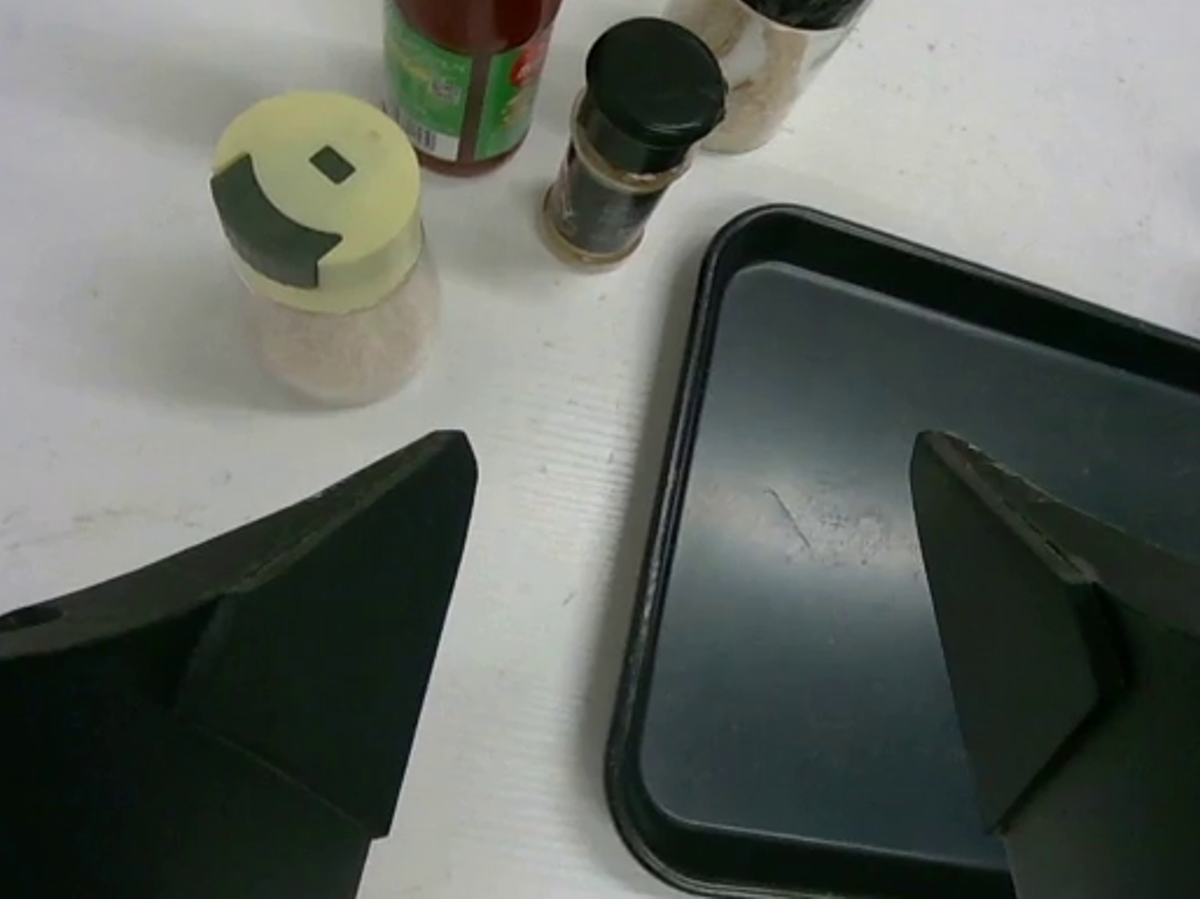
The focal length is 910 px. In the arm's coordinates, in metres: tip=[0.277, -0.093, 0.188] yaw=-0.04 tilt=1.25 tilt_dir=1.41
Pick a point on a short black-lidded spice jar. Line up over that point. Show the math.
Short black-lidded spice jar: at (650, 103)
Where the gripper would land: (523, 572)
Error right in the image: about 0.010 m
Error up in the image: about 0.118 m
Image right, in the arm's axes = (cos(yaw), sin(yaw)) = (cos(-0.04), sin(-0.04)) = (0.999, -0.040)
Image up, in the arm's axes = (-sin(yaw), cos(yaw)) = (0.040, 0.999)
Move = error right * image right + error up * image up = 0.010 * (0.999, -0.040) + 0.118 * (0.040, 0.999) = (0.015, 0.117) m
Target = tip + move = (0.277, -0.093) + (0.015, 0.117) = (0.292, 0.024) m
Distance to move = sqrt(0.015^2 + 0.117^2) = 0.118 m
Lined up to begin with (within 0.02 m)? 0.118 >= 0.02, so no
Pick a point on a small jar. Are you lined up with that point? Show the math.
Small jar: at (318, 173)
Where the gripper would land: (523, 572)
Error right in the image: about -0.071 m
Error up in the image: about 0.078 m
Image right, in the arm's axes = (cos(yaw), sin(yaw)) = (cos(-0.04), sin(-0.04)) = (0.999, -0.040)
Image up, in the arm's axes = (-sin(yaw), cos(yaw)) = (0.040, 0.999)
Move = error right * image right + error up * image up = -0.071 * (0.999, -0.040) + 0.078 * (0.040, 0.999) = (-0.068, 0.081) m
Target = tip + move = (0.277, -0.093) + (-0.068, 0.081) = (0.209, -0.012) m
Distance to move = sqrt((-0.068)^2 + 0.081^2) = 0.106 m
Lined up (within 0.02 m)? 0.106 >= 0.02, so no
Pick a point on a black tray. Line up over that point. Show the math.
Black tray: at (785, 757)
Where the gripper would land: (523, 572)
Error right in the image: about 0.094 m
Error up in the image: about -0.059 m
Image right, in the arm's axes = (cos(yaw), sin(yaw)) = (cos(-0.04), sin(-0.04)) = (0.999, -0.040)
Image up, in the arm's axes = (-sin(yaw), cos(yaw)) = (0.040, 0.999)
Move = error right * image right + error up * image up = 0.094 * (0.999, -0.040) + (-0.059) * (0.040, 0.999) = (0.092, -0.063) m
Target = tip + move = (0.277, -0.093) + (0.092, -0.063) = (0.369, -0.156) m
Distance to move = sqrt(0.092^2 + (-0.063)^2) = 0.112 m
Lined up to begin with (within 0.02 m)? 0.112 >= 0.02, so no
